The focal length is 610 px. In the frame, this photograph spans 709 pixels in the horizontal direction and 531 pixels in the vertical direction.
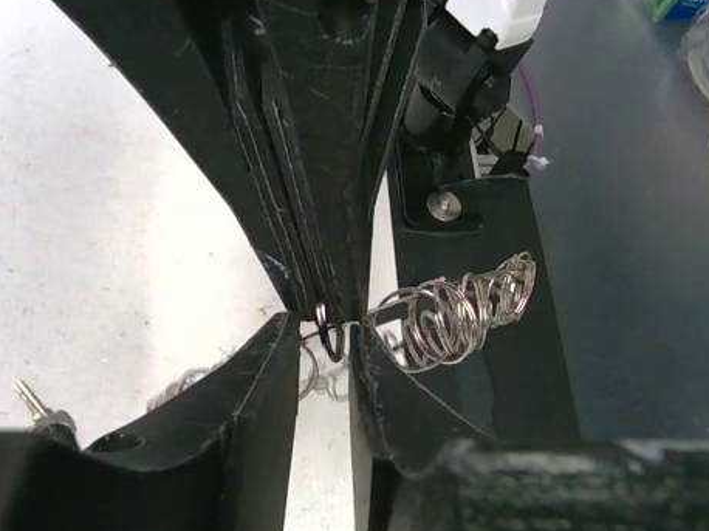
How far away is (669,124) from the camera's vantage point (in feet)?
2.060

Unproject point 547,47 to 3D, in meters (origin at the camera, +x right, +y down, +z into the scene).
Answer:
(0.203, -0.230, 0.641)

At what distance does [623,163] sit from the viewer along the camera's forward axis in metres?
0.592

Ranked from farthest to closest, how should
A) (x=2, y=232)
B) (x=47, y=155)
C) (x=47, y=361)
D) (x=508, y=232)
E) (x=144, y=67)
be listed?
1. (x=508, y=232)
2. (x=47, y=155)
3. (x=2, y=232)
4. (x=47, y=361)
5. (x=144, y=67)

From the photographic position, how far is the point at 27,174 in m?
0.465

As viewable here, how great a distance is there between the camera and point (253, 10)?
0.321 ft

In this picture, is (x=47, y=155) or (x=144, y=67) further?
(x=47, y=155)

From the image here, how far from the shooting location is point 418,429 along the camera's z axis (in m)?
0.081

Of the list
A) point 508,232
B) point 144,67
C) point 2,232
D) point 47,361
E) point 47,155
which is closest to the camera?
point 144,67

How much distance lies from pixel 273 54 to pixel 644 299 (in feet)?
1.668

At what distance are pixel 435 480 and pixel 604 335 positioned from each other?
1.696ft

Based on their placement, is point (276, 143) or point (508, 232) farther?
point (508, 232)

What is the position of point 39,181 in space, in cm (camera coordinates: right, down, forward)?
(-24.5, -6.5, 46.4)

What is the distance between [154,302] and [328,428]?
0.156 m

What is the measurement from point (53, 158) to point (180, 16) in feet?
1.455

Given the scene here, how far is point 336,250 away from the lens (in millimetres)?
125

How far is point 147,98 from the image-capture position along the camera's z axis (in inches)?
4.01

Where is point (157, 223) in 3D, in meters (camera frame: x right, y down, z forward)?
(-0.153, -0.033, 0.469)

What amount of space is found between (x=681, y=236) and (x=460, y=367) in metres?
0.267

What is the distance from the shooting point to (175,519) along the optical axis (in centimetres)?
4.9

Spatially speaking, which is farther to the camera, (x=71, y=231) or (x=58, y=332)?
(x=71, y=231)

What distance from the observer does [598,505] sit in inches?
1.26

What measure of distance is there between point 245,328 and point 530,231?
0.855 ft
